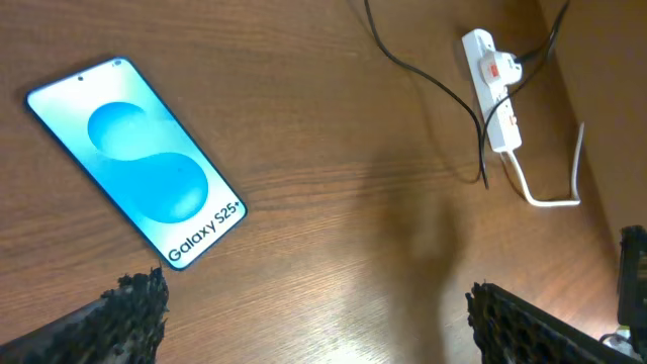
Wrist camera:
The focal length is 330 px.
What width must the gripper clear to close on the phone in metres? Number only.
0.073
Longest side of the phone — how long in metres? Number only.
0.159
